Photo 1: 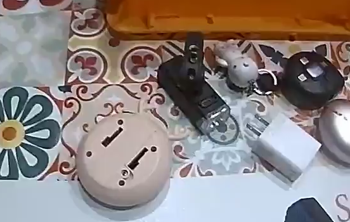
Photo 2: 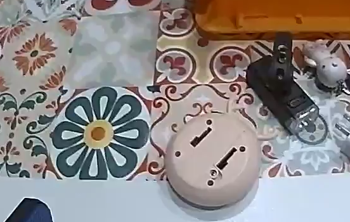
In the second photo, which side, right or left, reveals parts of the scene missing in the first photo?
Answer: left
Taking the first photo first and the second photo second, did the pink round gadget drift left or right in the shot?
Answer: right
